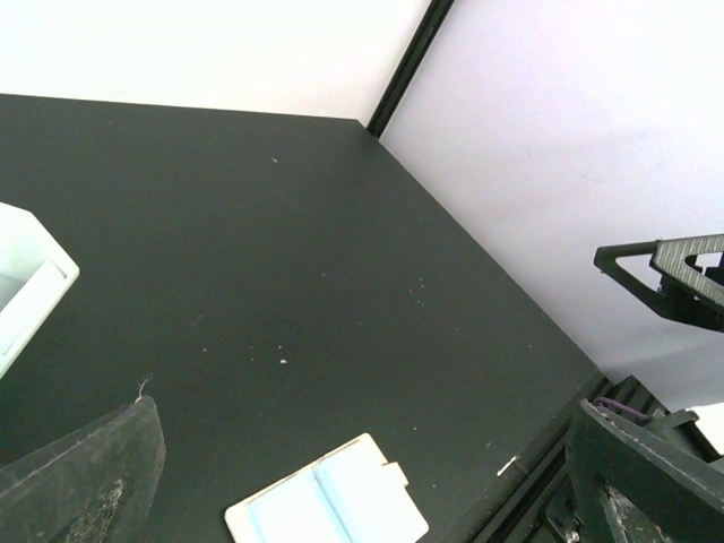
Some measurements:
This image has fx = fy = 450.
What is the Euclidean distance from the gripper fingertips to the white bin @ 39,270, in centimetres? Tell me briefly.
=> The Euclidean distance from the gripper fingertips to the white bin @ 39,270 is 37.8 cm.
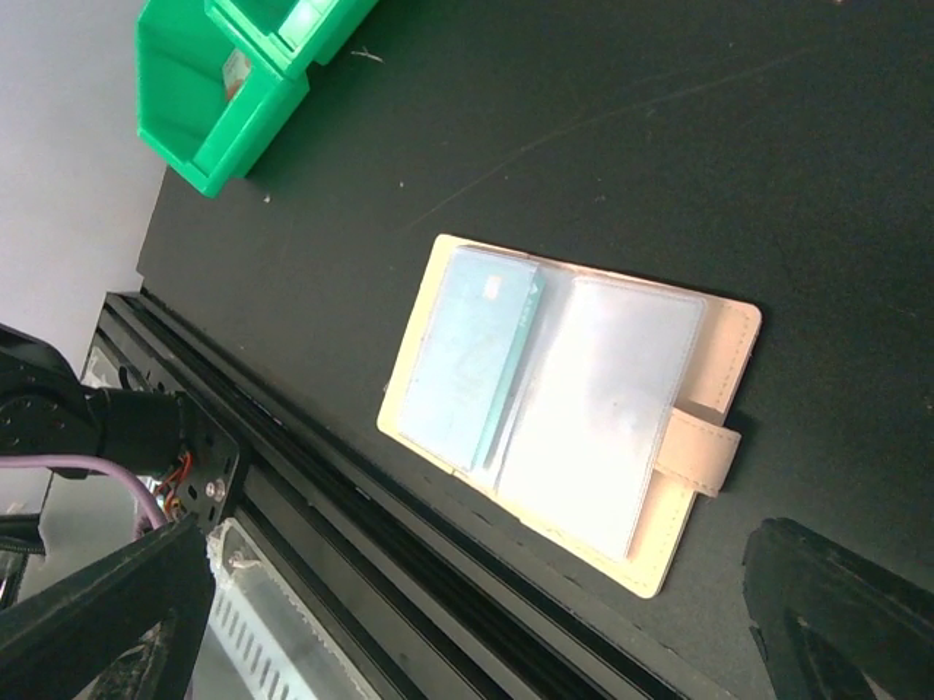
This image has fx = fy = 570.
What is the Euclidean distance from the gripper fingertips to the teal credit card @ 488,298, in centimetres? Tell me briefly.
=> The Euclidean distance from the gripper fingertips to the teal credit card @ 488,298 is 16.9 cm.
